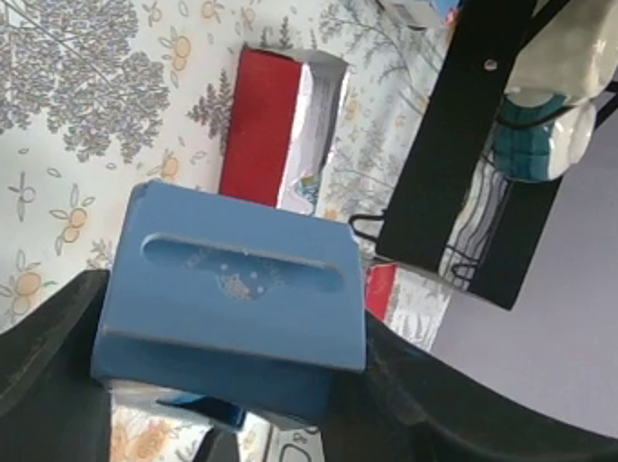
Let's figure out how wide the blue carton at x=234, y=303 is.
Roughly 4.0 cm

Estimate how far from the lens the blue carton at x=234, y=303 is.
Roughly 10.8 cm

